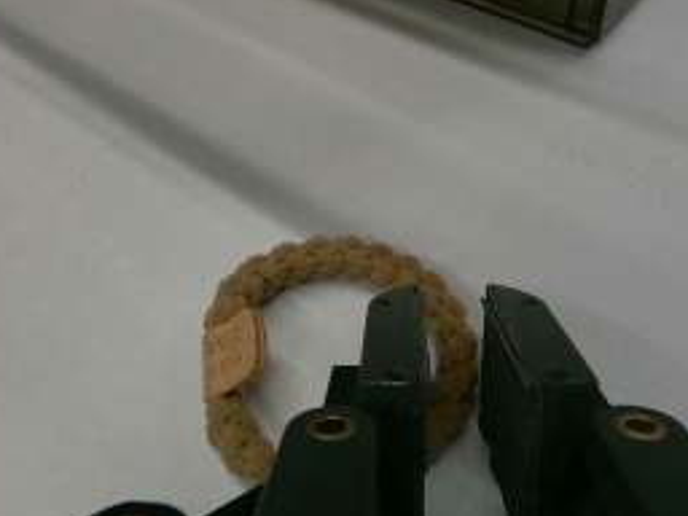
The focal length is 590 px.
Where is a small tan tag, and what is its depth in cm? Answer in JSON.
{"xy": [235, 345], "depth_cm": 11.2}
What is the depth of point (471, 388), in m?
0.10
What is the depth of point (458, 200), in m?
0.14
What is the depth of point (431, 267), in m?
0.13
